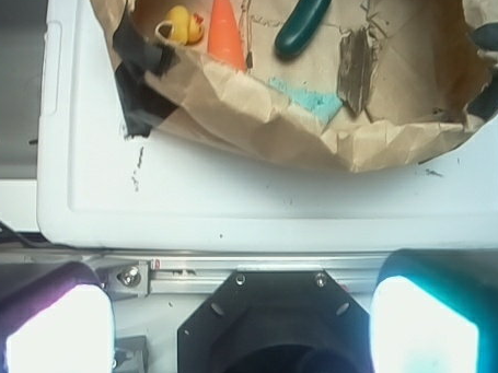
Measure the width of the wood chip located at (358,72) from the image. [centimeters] approx. 2.8 centimeters
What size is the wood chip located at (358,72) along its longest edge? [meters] approx. 0.071 meters
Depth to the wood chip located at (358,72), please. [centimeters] approx. 29.8 centimeters
